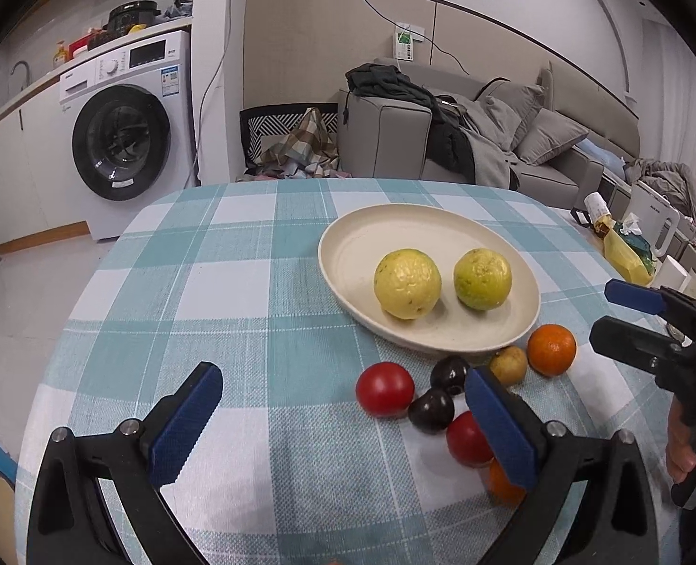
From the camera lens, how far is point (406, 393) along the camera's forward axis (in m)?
0.146

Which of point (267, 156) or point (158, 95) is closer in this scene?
point (158, 95)

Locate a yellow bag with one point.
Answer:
(626,259)

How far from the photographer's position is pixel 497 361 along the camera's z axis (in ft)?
0.546

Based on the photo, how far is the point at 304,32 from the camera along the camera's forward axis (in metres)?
1.068

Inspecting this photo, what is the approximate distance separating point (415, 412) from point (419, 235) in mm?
201

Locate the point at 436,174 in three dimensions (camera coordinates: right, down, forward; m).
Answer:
(0.318, -0.384, 0.960)

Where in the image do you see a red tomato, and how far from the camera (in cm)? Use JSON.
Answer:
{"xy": [384, 389], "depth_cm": 14.4}

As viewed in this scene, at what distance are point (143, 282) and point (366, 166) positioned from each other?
91.8cm

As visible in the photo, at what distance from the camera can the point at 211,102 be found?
83.0cm

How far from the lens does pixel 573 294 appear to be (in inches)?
10.19

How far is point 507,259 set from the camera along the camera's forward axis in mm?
263

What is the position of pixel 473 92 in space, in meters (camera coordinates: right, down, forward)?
(0.735, -1.108, 1.318)

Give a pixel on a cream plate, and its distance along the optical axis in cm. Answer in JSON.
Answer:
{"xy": [351, 240], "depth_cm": 27.8}

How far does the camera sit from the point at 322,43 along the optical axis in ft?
3.696

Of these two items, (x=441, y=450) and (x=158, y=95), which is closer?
(x=441, y=450)

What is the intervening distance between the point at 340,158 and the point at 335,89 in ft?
1.361

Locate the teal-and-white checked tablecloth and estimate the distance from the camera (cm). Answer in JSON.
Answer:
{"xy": [219, 287], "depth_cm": 22.9}

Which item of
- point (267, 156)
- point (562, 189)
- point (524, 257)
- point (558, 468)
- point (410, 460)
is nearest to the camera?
point (558, 468)

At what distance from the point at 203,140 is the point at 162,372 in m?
1.057

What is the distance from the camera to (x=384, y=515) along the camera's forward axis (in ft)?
0.365

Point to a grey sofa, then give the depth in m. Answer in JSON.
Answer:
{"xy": [399, 140], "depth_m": 0.859}
